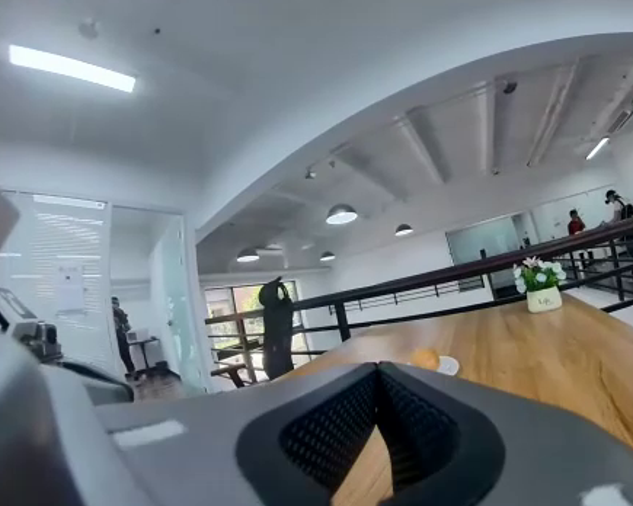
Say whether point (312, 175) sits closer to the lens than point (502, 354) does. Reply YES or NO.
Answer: NO
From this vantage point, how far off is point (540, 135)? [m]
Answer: Approximately 2.31 metres.
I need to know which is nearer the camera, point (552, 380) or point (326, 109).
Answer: Point (552, 380) is closest.
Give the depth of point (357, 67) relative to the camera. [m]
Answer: Its depth is about 1.37 metres.
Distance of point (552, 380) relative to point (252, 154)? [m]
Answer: roughly 2.54 metres
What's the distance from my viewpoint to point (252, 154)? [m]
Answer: That's 2.16 metres.
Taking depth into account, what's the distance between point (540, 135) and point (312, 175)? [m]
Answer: About 4.20 metres.
